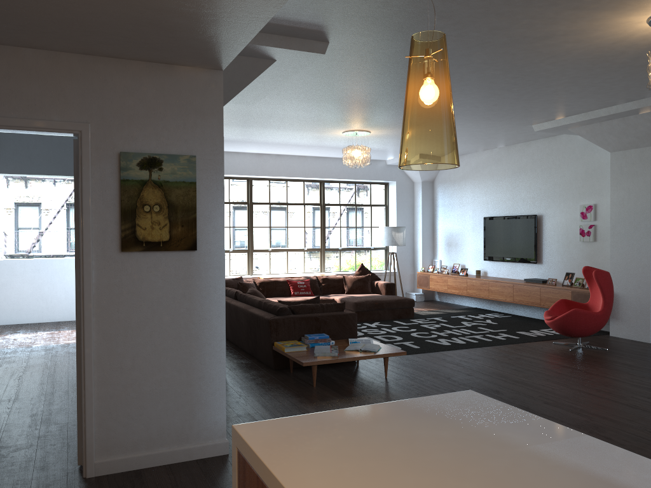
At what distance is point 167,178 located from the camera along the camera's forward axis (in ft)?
11.4

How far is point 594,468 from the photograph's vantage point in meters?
1.38

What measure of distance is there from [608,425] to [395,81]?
3666 mm

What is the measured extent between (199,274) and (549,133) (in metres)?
6.99

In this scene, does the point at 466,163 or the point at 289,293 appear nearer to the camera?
the point at 289,293

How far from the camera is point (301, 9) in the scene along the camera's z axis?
12.8 ft

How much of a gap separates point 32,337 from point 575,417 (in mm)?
7074

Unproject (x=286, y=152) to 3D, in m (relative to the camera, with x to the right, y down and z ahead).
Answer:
(-0.74, -1.74, 10.67)

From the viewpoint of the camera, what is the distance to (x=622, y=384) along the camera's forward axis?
534 cm

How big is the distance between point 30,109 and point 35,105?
4 centimetres

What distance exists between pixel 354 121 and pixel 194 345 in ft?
16.2

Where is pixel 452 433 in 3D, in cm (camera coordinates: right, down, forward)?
(37, 55, 163)

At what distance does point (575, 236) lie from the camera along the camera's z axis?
8.72 meters

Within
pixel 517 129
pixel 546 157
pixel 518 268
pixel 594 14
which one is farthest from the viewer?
pixel 518 268

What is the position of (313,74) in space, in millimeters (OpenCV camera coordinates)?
(-121, -1650, 5490)

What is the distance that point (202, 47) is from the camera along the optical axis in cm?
321

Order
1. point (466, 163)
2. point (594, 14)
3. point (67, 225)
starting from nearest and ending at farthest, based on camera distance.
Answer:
point (594, 14), point (466, 163), point (67, 225)

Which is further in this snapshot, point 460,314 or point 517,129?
point 460,314

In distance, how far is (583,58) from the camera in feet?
16.5

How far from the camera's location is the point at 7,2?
2.56 m

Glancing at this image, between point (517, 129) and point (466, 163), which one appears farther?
point (466, 163)

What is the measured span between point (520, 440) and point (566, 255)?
802 centimetres

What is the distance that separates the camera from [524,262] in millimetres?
9594
